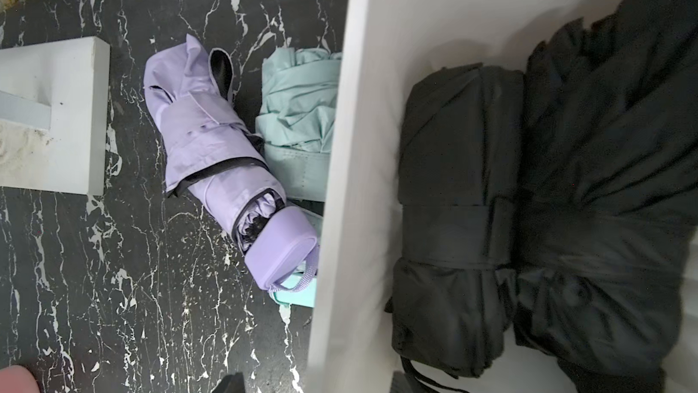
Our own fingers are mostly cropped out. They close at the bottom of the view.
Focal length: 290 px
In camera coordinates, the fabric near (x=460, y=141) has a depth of 5.8 inches.
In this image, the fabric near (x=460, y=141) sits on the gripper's right.
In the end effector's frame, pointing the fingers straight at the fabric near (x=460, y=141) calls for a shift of 2.8 inches to the right and 2.3 inches up.
